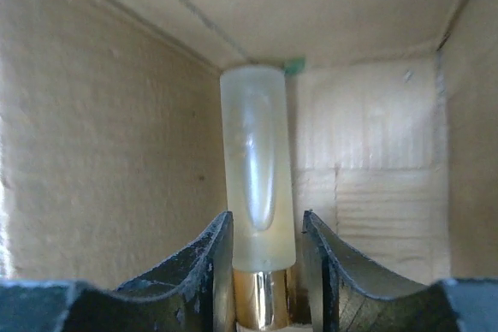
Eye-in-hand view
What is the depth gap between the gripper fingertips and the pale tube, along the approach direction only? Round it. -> 2in along the approach axis.
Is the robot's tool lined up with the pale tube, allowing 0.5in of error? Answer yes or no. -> No
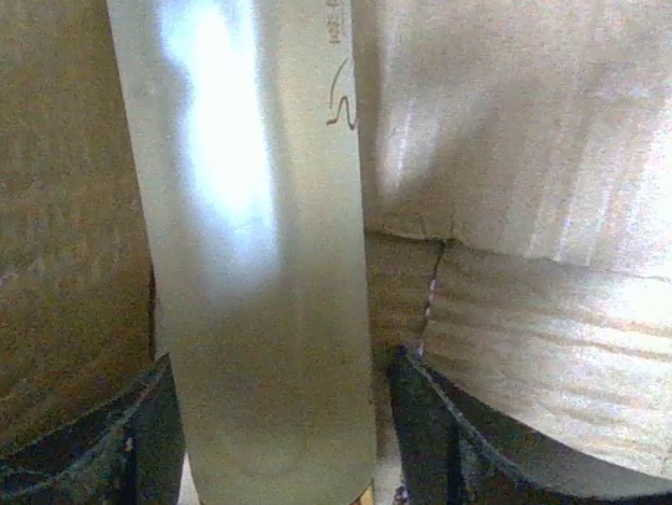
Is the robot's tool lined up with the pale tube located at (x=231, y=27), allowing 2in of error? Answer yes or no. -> No
